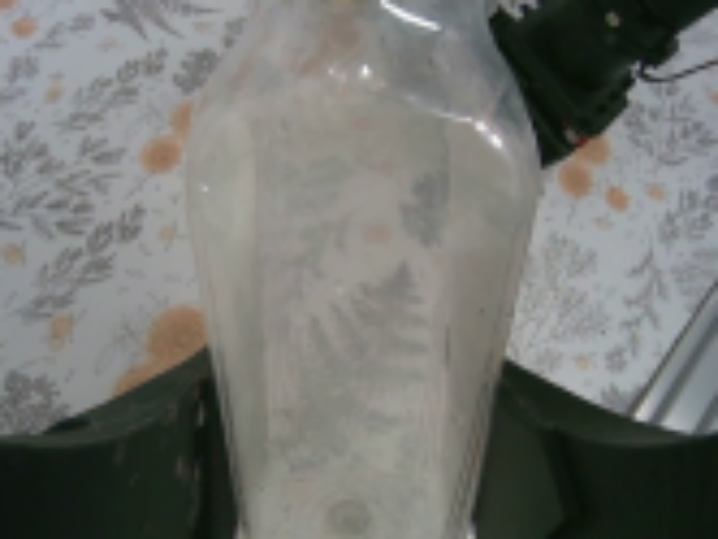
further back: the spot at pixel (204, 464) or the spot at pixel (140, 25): The spot at pixel (140, 25)
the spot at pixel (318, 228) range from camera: 84 millimeters
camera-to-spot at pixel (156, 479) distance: 71 millimeters
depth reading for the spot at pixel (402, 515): 110 millimeters
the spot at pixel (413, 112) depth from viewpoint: 79 millimeters
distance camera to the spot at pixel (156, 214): 348 millimeters
